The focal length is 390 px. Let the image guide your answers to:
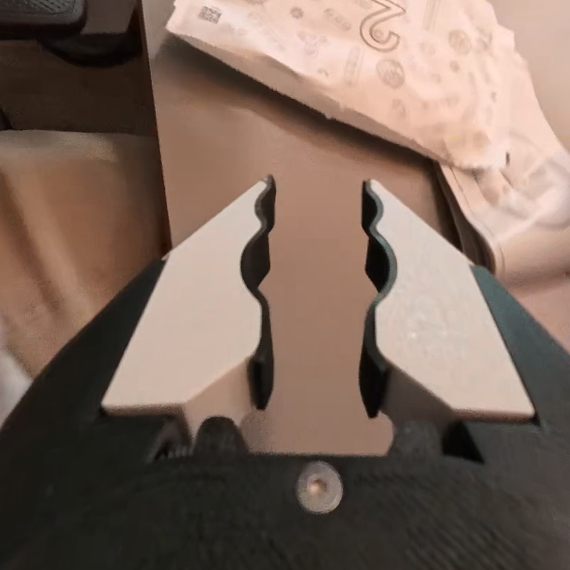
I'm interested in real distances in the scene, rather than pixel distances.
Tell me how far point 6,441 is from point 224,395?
0.032m

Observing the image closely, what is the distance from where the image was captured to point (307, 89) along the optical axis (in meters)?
0.207

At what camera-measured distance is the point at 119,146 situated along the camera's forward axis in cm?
25.4

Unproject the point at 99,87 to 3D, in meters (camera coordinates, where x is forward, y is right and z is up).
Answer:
(0.857, -0.413, 0.451)

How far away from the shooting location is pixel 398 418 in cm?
7.8

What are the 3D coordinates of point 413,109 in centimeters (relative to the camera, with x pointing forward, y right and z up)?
(22.2, 8.0, 11.1)

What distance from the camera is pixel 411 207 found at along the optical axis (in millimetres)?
244

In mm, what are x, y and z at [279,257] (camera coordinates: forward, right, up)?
(215, -2, 18)

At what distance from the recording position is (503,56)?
25.9 centimetres

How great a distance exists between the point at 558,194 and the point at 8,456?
1.008 ft

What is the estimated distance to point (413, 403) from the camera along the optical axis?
0.071m

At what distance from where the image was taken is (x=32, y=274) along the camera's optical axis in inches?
7.79

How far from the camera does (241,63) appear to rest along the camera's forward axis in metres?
0.201

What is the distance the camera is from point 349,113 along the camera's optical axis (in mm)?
215

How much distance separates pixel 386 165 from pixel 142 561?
9.24 inches
